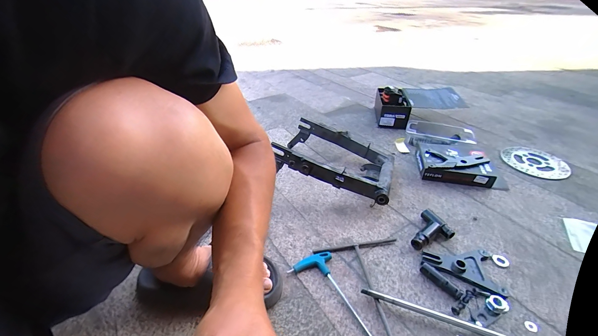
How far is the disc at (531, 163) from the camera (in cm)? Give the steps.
Opposite edges: (500, 152), (570, 175)
Real size ≈ 23.0 cm
Apparent size = √((570 − 500)² + (175 − 152)²) = 74 px
Focal length ≈ 270 px
Distance = focal length × real size ÷ apparent size = 270 × 23.0 ÷ 74 = 83.9 cm
